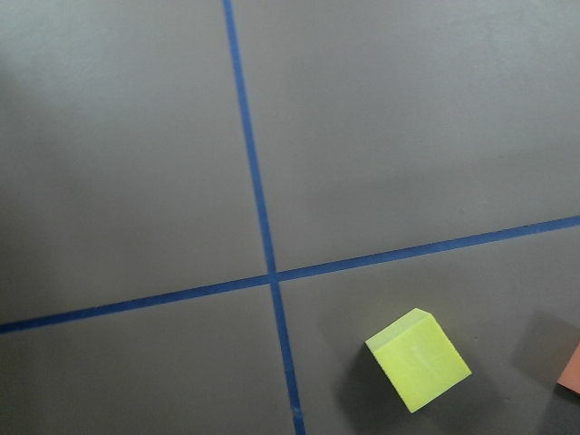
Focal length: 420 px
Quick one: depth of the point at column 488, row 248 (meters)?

0.433 meters

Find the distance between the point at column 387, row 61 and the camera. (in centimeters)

46.4 centimeters

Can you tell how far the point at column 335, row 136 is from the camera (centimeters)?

45.6 centimeters

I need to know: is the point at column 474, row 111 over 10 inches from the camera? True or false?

True

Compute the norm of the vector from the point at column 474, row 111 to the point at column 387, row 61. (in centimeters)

10.8 centimeters

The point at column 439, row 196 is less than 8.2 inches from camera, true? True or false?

False

